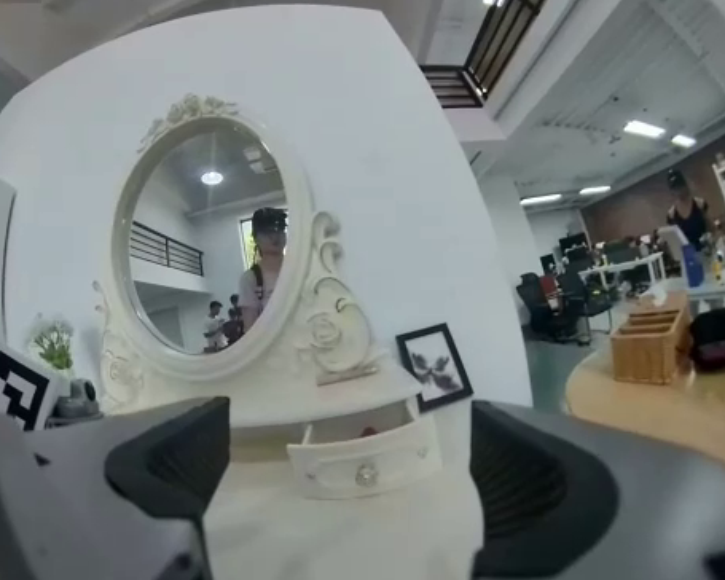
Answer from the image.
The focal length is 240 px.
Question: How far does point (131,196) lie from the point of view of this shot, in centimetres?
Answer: 44.2 centimetres

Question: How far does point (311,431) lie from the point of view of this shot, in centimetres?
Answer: 29.2 centimetres

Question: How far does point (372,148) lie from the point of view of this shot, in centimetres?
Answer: 53.1 centimetres

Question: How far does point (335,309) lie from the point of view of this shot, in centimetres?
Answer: 44.6 centimetres

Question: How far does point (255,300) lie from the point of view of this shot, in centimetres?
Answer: 45.6 centimetres

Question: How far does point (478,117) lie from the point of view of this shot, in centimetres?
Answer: 235.9 centimetres

